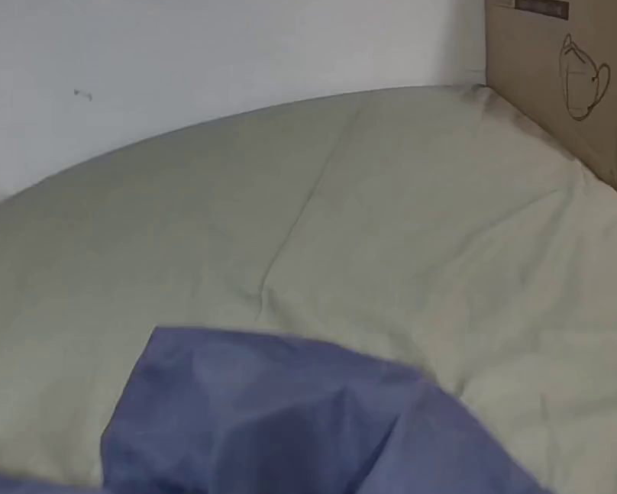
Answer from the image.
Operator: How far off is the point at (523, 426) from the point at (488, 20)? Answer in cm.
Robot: 93.3
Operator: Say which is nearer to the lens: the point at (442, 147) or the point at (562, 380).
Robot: point at (562, 380)
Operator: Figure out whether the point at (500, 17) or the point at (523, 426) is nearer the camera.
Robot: point at (523, 426)
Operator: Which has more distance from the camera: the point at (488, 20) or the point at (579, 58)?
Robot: point at (488, 20)
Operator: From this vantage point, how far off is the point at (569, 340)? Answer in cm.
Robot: 27.1
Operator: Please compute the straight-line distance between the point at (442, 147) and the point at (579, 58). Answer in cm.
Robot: 24.6
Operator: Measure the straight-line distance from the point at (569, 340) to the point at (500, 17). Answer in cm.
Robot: 77.7
